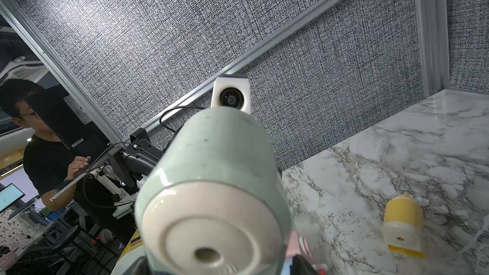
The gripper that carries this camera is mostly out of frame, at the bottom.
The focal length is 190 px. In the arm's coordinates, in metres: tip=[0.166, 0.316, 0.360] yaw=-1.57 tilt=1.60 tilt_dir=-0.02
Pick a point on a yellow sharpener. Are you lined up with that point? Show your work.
Yellow sharpener: pixel (403, 224)
Spot straight below the gripper: below the picture
Gap right in the picture ≈ 0.191 m
Gap up in the picture ≈ 0.171 m
Picture right, in the arm's axes = (cos(yaw), sin(yaw)) = (cos(-1.57), sin(-1.57)) = (0.001, -1.000)
Picture up, in the arm's axes = (-sin(yaw), cos(yaw)) = (1.000, 0.001)
Move = gap right × picture right + gap up × picture up = 0.191 × (0.001, -1.000) + 0.171 × (1.000, 0.001) = (0.171, -0.191) m
Goal = tip + move = (0.166, 0.316) + (0.171, -0.191) = (0.337, 0.125) m
Distance to move = √(0.171² + (-0.191)²) = 0.256 m
Lined up (within 0.02 m)? 0.256 ≥ 0.02, so no
